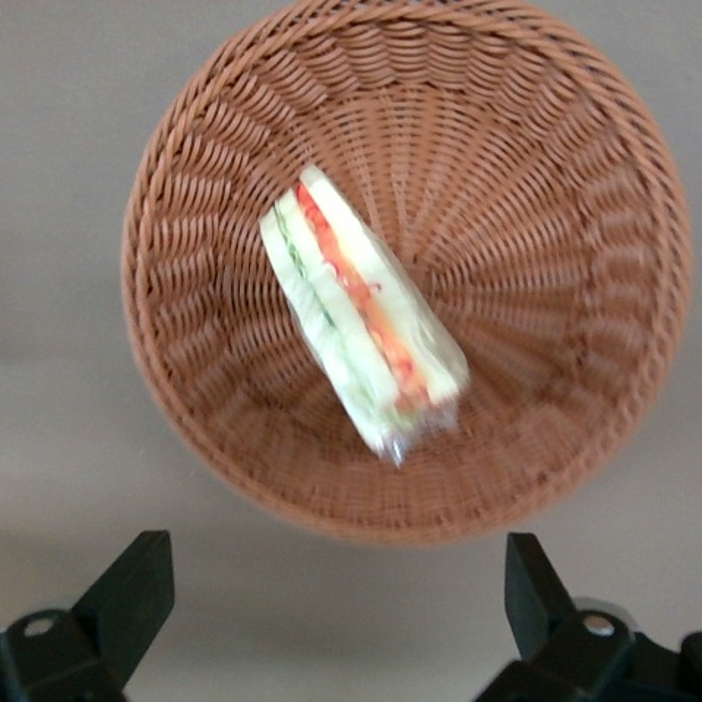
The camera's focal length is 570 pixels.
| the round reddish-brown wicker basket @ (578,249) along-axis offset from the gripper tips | 18 centimeters |
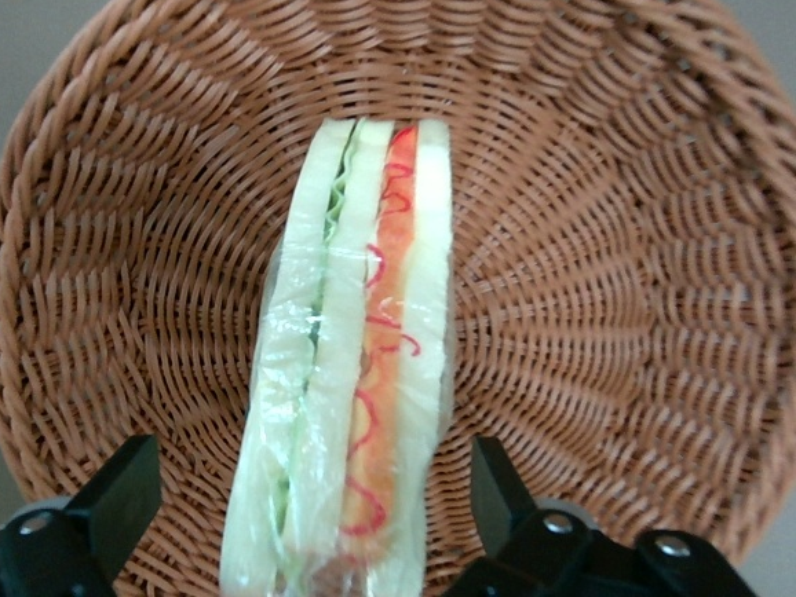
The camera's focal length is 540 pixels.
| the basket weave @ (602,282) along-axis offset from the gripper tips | 6 centimeters |
